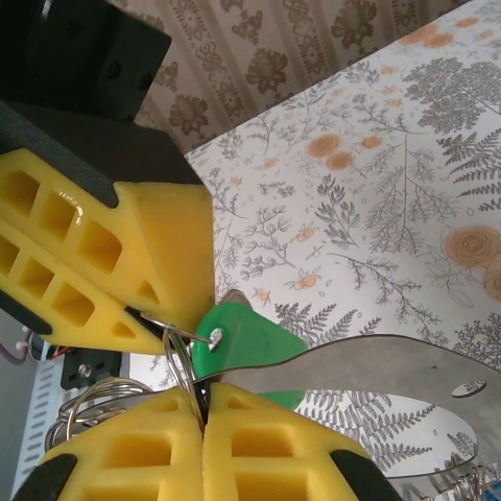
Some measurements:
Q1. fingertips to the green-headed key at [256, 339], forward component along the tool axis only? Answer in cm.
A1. 1.5

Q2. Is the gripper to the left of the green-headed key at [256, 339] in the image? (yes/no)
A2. Yes.

